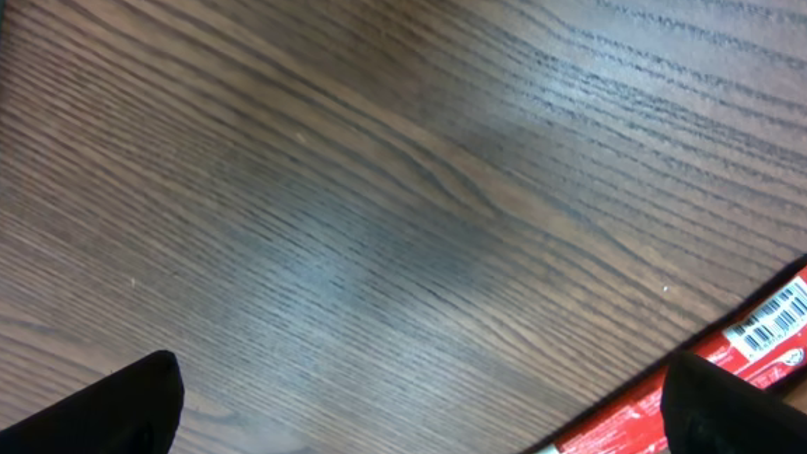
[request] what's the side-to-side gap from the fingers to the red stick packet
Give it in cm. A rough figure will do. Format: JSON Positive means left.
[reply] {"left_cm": -15}
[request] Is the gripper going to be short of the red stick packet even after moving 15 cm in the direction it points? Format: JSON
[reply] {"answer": false}
